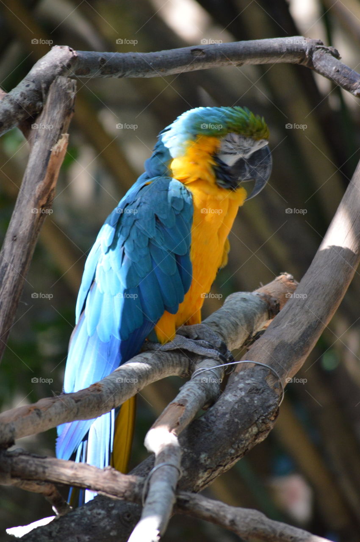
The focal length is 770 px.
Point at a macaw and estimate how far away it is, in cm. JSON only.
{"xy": [159, 261], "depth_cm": 103.7}
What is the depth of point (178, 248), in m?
1.035
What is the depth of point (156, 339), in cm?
105.0
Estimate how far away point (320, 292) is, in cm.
101.9
